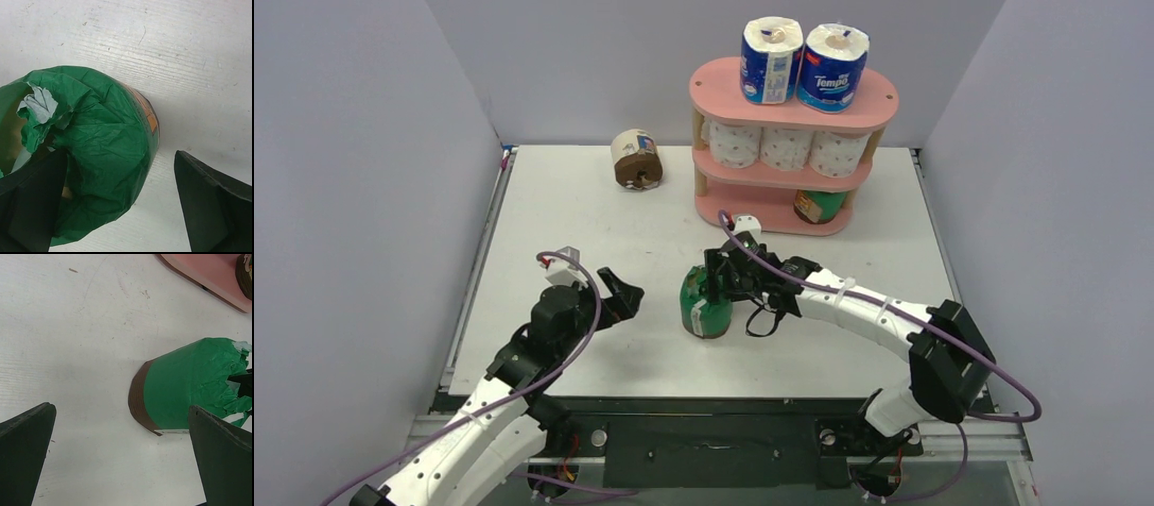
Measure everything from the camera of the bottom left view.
Q1. Could you work out how far sideways the hand has to go to line up with the green-wrapped brown roll at column 190, row 385, in centimetres?
A1. right 6.8

Q2. How much more forward travel do the fingers need to be level with the green-wrapped brown roll at column 190, row 385, in centimetres? Just the number.
A2. 6.5

